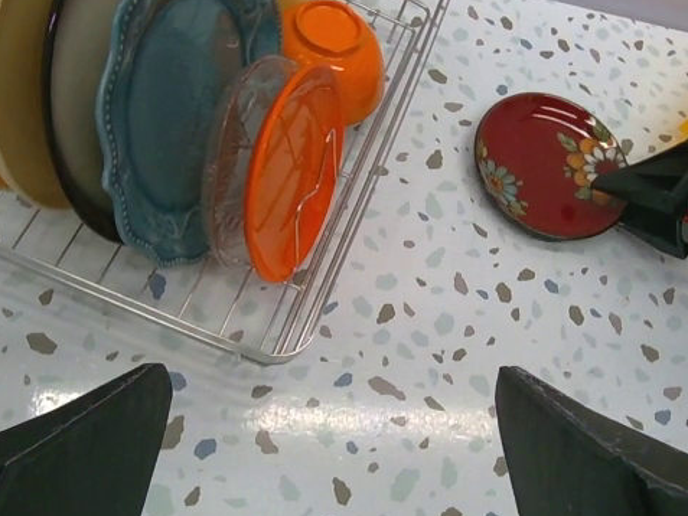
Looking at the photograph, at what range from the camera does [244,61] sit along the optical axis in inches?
16.01

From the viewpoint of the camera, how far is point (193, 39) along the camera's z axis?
0.341 meters

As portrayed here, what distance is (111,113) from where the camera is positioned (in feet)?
0.885

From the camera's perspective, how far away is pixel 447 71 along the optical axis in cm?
57.6

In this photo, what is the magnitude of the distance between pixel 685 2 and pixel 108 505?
0.842m

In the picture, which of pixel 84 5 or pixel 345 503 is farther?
pixel 345 503

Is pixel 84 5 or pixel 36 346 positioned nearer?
pixel 84 5

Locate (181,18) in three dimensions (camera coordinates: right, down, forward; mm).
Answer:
(-91, -134, 322)

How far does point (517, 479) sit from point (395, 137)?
431 millimetres

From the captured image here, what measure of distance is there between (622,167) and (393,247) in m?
0.223

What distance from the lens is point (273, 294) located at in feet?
1.425

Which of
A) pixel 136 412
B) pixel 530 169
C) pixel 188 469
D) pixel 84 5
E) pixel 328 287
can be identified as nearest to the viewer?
pixel 136 412

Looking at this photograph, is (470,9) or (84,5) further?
(470,9)

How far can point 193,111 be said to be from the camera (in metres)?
0.360

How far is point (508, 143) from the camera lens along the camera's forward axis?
0.541m

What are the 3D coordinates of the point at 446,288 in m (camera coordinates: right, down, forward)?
(0.086, 0.026, 0.471)

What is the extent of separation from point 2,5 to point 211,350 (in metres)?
0.239

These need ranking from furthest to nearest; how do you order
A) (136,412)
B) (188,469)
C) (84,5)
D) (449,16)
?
(449,16), (188,469), (84,5), (136,412)

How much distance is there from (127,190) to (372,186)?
242 millimetres

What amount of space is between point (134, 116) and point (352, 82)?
0.655 feet

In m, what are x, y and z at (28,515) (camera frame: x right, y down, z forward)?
(-0.048, 0.039, 0.084)

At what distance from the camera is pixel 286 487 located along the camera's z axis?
1.240 feet

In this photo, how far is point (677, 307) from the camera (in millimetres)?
519
